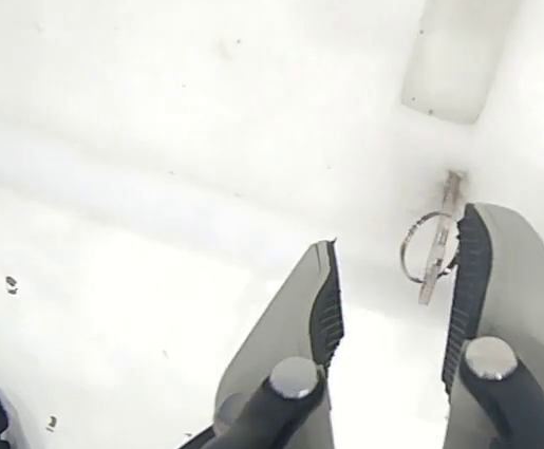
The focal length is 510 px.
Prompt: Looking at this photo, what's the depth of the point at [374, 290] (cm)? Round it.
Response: About 19 cm

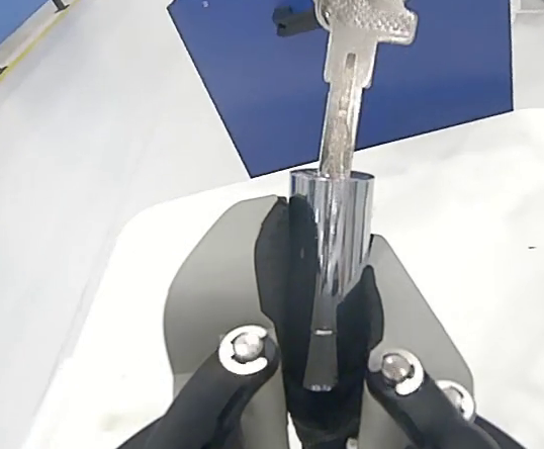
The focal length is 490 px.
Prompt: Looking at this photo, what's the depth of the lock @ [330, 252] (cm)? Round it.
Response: About 10 cm

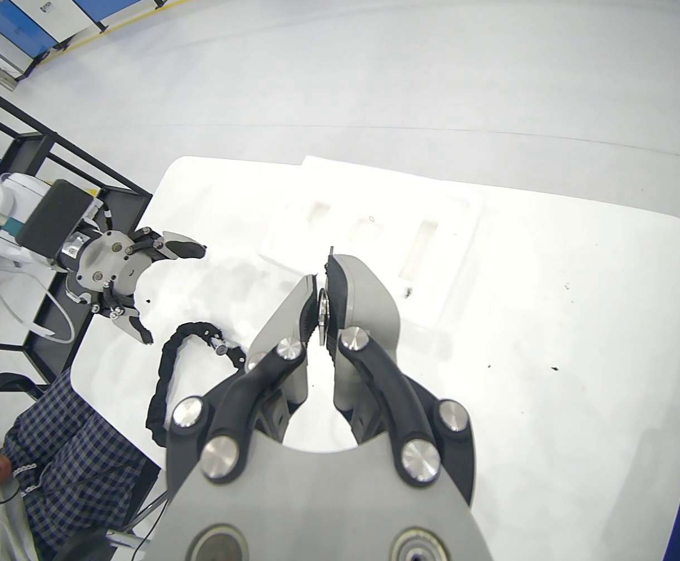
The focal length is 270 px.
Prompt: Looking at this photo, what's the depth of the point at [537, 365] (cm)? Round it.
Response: About 33 cm

